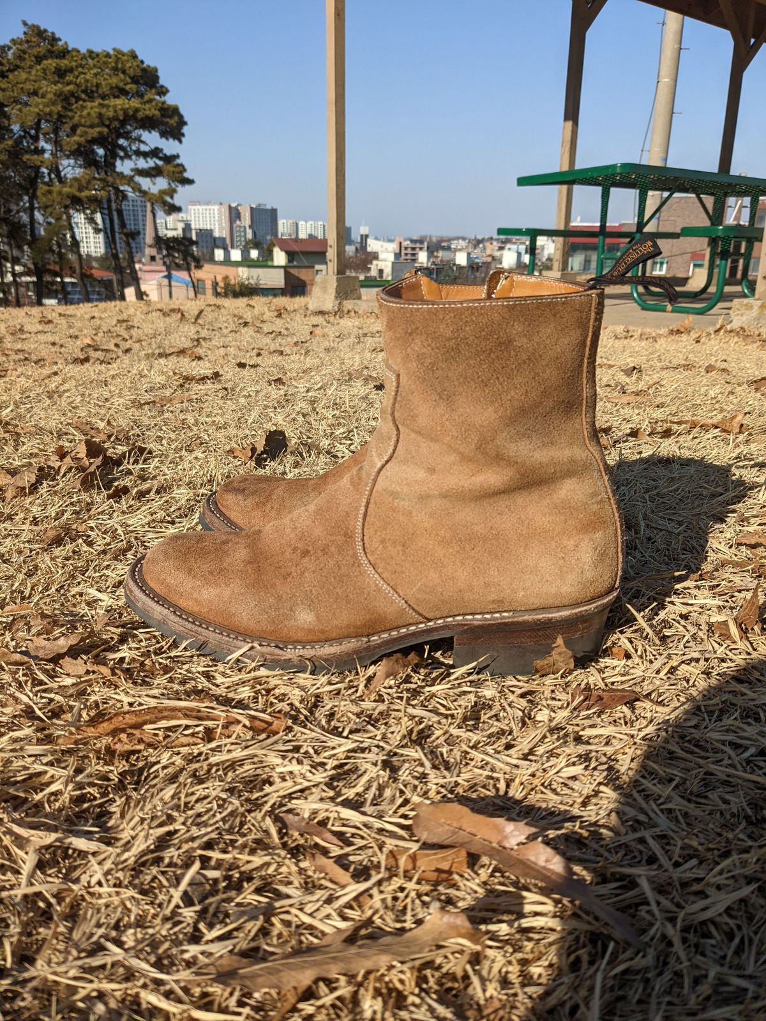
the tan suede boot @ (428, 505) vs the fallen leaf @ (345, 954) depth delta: 158 mm.
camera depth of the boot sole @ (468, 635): 520 mm.
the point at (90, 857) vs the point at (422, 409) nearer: The point at (90, 857).
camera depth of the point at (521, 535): 510 mm.
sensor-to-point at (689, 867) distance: 392 mm.
